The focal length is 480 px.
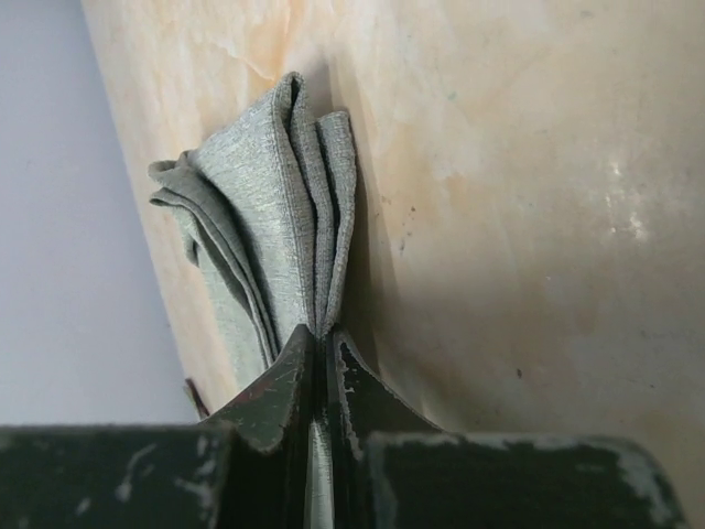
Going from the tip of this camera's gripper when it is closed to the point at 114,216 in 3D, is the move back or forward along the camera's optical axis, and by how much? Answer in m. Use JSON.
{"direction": "forward", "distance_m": 0.543}

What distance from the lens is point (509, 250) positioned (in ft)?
0.30

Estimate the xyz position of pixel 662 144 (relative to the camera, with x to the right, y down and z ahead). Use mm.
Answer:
(41, -16, 64)

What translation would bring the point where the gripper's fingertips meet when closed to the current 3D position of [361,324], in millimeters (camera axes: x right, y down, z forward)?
(12, -2, 4)

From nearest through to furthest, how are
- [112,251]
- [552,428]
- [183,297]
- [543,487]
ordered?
1. [543,487]
2. [552,428]
3. [183,297]
4. [112,251]

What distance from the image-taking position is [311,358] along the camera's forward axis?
0.374 ft

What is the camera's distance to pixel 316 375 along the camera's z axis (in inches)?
4.39

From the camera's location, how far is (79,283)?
0.68 m

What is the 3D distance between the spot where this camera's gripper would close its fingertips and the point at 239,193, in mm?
65

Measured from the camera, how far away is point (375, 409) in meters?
0.08

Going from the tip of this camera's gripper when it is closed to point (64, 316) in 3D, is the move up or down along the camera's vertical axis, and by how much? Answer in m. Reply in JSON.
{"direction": "down", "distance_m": 0.055}

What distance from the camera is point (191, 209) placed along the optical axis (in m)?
0.20

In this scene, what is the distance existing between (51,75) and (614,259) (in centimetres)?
76.2

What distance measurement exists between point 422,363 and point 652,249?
0.233ft

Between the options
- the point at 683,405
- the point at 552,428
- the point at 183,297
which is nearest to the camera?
the point at 683,405

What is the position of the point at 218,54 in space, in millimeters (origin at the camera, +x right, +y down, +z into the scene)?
(-58, -91, 204)

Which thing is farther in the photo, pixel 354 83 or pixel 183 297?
pixel 183 297

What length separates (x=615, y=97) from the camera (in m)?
0.07

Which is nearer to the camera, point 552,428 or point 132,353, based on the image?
point 552,428

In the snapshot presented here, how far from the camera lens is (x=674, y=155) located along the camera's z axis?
0.206 feet

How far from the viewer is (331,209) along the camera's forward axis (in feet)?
0.45

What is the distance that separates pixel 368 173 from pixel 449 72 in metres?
0.04

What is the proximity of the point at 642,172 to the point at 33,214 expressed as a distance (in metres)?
0.75

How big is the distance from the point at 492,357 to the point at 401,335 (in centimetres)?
3.5

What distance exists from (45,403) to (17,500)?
2.624 ft

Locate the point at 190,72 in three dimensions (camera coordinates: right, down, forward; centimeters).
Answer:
(-8.7, -10.2, 25.0)

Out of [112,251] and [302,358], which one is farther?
[112,251]
